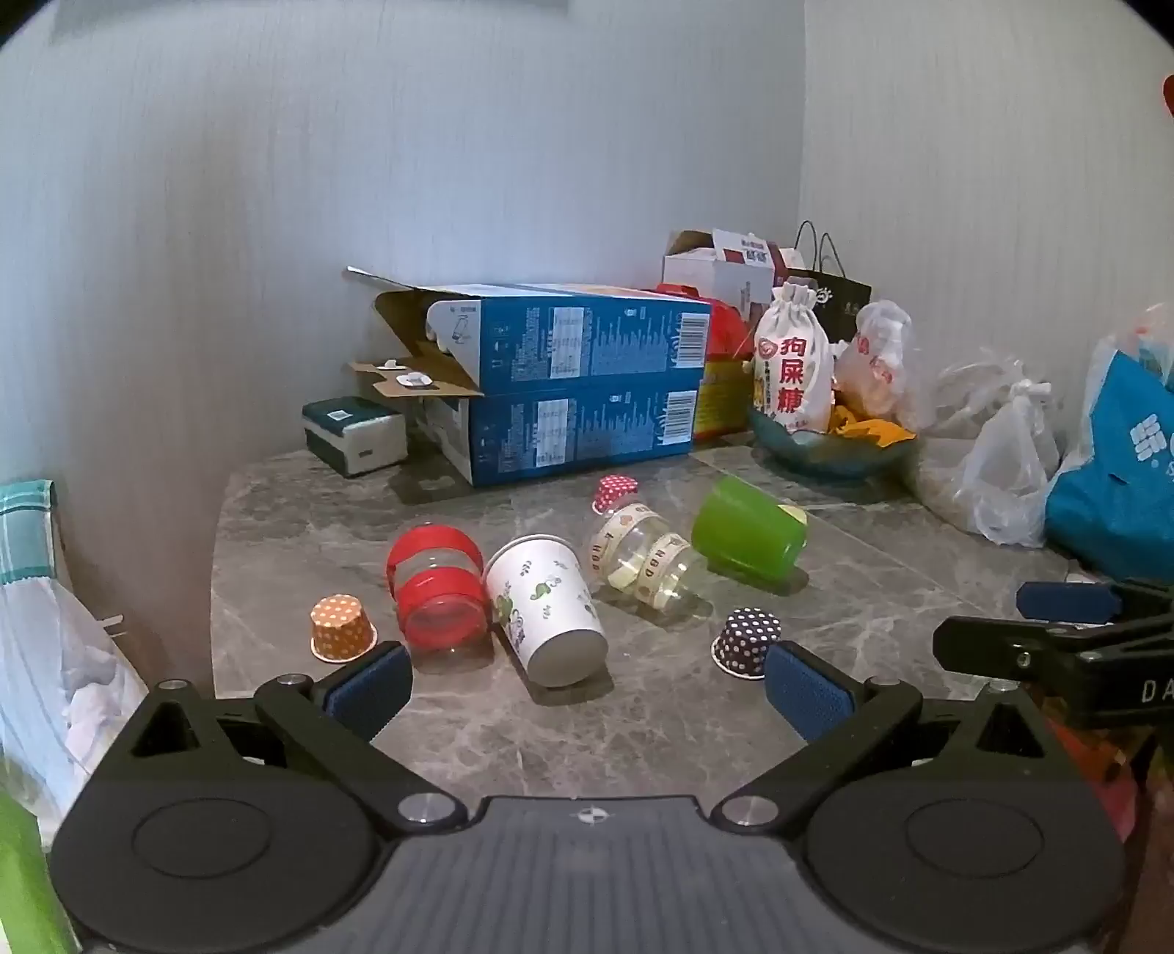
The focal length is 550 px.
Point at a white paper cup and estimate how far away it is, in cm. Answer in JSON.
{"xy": [547, 610], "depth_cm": 31.8}
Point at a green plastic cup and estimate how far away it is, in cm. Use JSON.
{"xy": [749, 533], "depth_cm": 41.3}
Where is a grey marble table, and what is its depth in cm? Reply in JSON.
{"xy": [661, 734], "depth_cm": 30.2}
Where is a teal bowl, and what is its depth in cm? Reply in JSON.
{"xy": [830, 448], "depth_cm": 60.7}
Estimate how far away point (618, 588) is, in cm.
41.2
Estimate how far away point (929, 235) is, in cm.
79.2
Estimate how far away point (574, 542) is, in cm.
49.8
